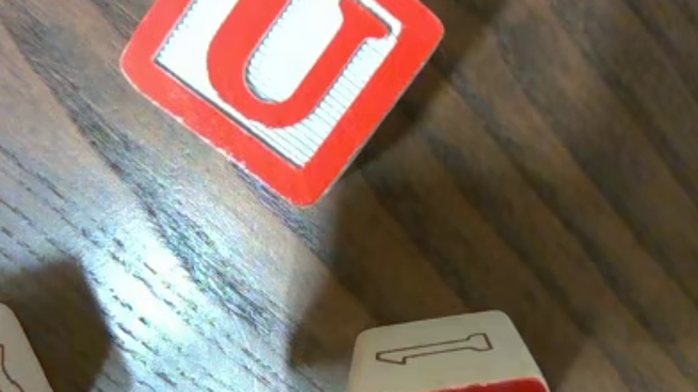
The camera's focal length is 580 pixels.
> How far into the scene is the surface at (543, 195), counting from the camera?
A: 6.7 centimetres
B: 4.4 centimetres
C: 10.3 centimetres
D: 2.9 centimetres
C
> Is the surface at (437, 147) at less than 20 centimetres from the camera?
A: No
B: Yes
B
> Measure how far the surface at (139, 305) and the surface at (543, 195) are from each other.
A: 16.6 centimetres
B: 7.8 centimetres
B
